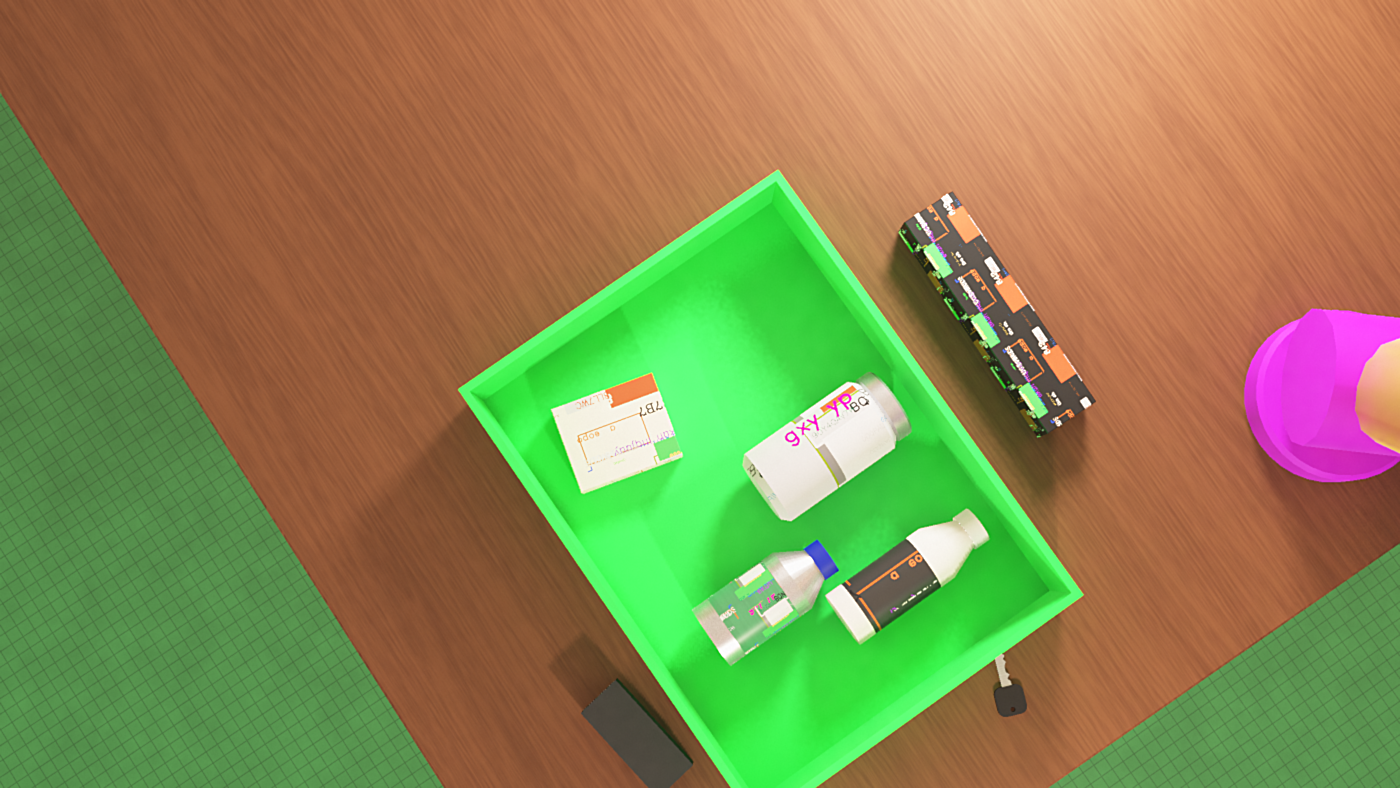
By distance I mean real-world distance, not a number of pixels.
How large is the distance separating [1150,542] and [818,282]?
1.118ft

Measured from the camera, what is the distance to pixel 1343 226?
4.132 feet

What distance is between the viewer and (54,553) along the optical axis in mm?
2132

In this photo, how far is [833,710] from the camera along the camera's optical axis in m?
1.215

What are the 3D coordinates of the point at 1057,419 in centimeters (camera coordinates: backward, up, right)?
(-120.5, -2.0, 28.2)

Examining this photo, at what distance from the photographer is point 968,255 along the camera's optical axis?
1218 millimetres

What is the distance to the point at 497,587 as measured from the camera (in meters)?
1.228

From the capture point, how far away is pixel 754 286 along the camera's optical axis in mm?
1250

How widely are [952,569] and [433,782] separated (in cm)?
114.4

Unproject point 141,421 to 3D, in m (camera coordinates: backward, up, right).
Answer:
(-2.151, -0.039, -0.787)

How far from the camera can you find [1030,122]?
126.8cm

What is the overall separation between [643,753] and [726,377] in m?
0.306

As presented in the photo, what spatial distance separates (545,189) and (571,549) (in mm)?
307

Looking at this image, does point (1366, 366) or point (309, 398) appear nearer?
point (1366, 366)

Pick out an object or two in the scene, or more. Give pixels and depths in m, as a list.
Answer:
- block [637, 737]: 1.192 m
- jar [827, 446]: 1.173 m

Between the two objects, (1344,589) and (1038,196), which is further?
(1344,589)

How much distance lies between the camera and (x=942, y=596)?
1224 mm
